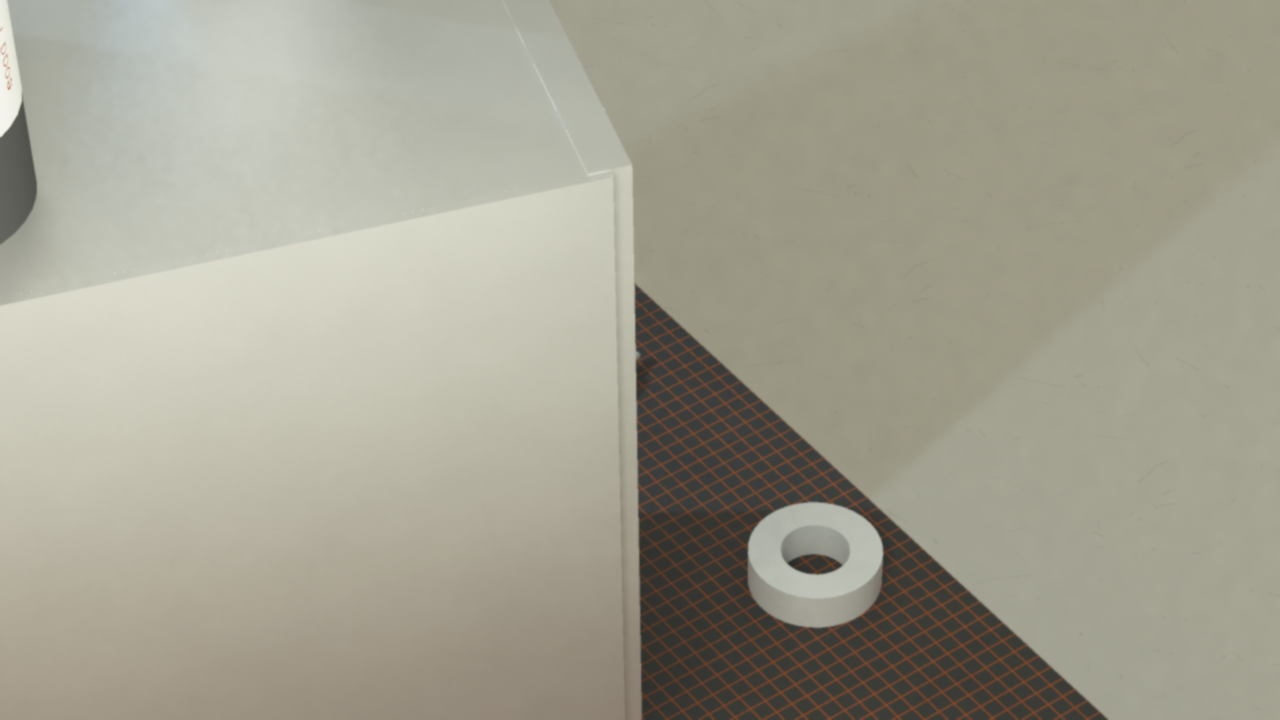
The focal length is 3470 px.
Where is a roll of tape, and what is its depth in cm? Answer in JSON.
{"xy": [809, 590], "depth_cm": 157.3}
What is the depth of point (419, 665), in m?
1.293
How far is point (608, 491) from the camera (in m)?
1.264
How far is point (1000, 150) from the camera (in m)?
3.344
